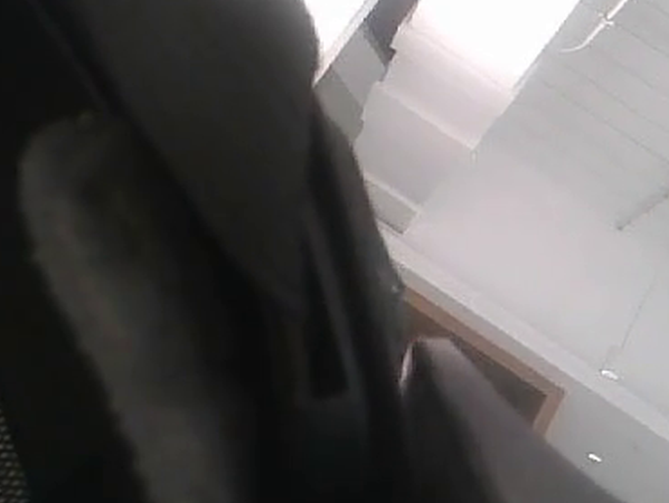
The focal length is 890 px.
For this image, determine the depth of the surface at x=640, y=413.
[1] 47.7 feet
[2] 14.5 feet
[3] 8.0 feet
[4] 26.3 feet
2
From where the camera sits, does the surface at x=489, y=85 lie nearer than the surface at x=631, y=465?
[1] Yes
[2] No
1
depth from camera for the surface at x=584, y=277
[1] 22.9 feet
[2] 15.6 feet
2
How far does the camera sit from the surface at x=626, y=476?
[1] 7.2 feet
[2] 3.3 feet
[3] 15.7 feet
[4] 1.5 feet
3
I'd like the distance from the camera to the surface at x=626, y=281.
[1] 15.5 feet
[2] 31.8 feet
1
